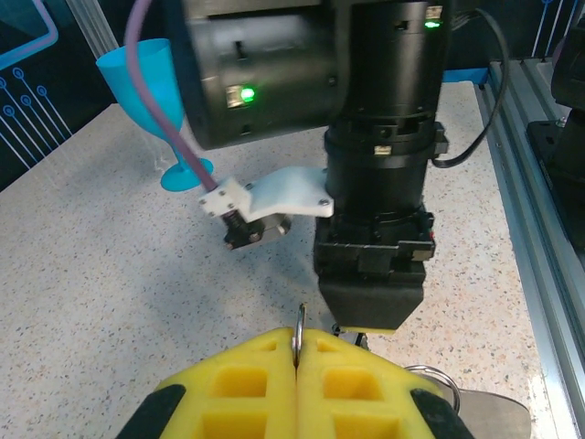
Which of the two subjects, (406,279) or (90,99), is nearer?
(406,279)

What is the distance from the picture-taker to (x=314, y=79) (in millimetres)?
133

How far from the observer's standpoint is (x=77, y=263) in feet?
1.31

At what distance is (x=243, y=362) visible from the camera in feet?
0.24

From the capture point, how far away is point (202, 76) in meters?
0.12

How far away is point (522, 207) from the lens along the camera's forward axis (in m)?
0.35

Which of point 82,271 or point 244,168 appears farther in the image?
point 244,168

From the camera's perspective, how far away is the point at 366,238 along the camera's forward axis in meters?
0.18

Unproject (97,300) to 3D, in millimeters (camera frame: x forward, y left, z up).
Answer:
(353, 195, -81)

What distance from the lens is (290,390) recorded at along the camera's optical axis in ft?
0.21

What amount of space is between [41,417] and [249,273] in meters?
0.20

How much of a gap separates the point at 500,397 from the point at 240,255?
0.799 ft

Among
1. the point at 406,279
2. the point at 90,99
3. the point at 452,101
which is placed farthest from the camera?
the point at 90,99

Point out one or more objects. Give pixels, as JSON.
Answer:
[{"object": "thin grey metal keyring", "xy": [299, 320]}]

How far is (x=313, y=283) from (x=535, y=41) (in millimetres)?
536

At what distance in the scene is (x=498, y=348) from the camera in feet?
0.82

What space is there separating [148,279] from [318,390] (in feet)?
1.10

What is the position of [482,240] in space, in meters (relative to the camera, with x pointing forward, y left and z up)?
(0.320, -0.172, -0.020)
